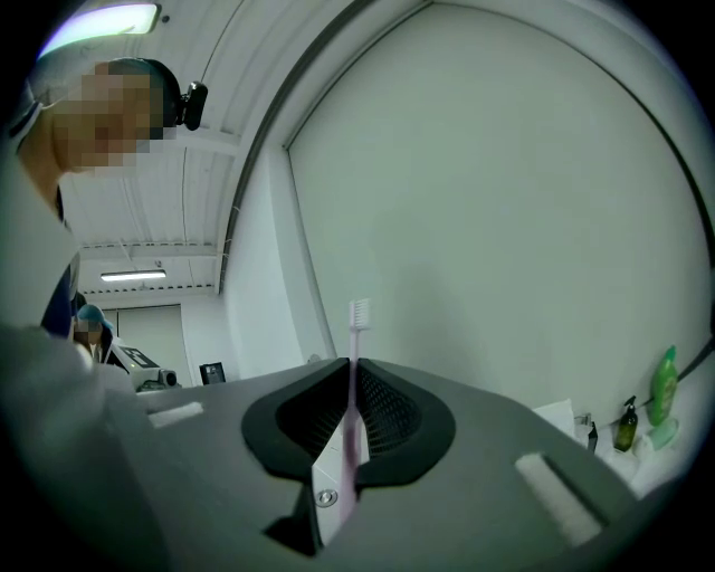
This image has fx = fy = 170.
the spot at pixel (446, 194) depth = 0.43 metres
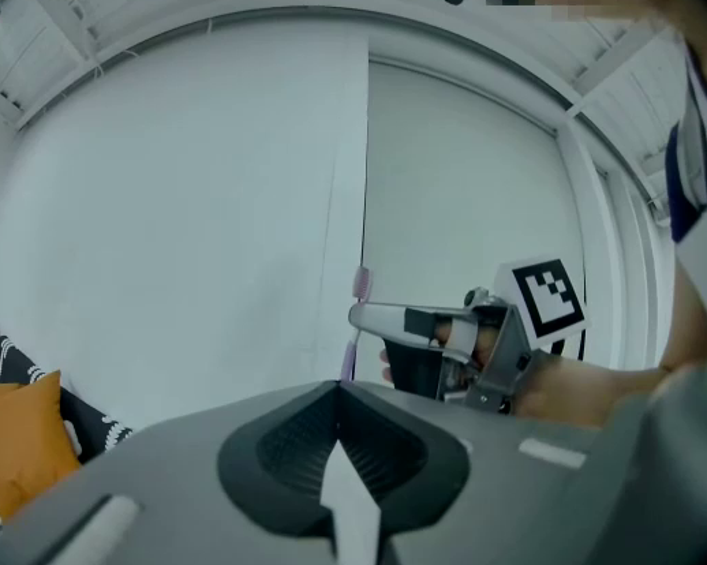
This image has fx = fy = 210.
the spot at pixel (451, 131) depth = 0.87 metres
